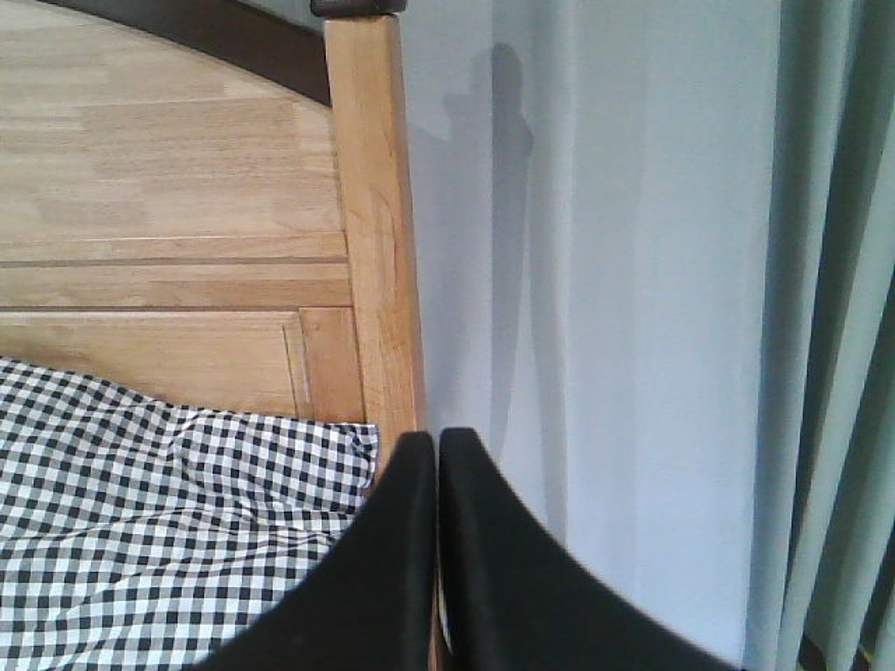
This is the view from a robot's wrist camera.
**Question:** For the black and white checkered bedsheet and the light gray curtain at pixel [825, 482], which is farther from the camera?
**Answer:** the light gray curtain

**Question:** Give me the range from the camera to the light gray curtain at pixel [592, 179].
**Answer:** approximately 734 mm

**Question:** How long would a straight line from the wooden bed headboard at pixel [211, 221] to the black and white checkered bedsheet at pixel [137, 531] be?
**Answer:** approximately 313 mm

